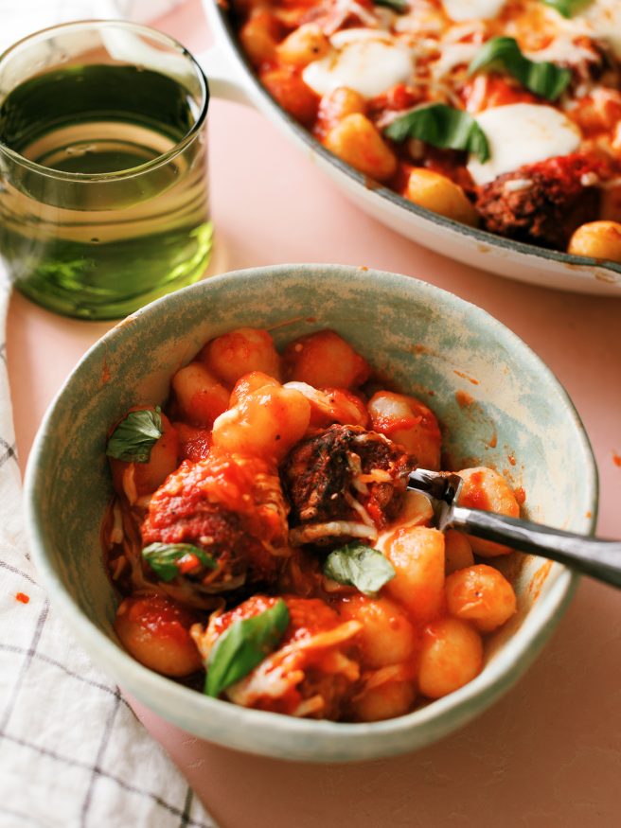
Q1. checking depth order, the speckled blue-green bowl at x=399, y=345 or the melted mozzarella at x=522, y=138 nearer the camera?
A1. the speckled blue-green bowl

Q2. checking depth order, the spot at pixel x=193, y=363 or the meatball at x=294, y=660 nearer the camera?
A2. the meatball at x=294, y=660

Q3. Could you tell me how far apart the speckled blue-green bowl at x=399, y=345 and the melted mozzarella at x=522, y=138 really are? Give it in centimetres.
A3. 13.3 cm

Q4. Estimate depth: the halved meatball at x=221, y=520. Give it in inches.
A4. 15.6 in

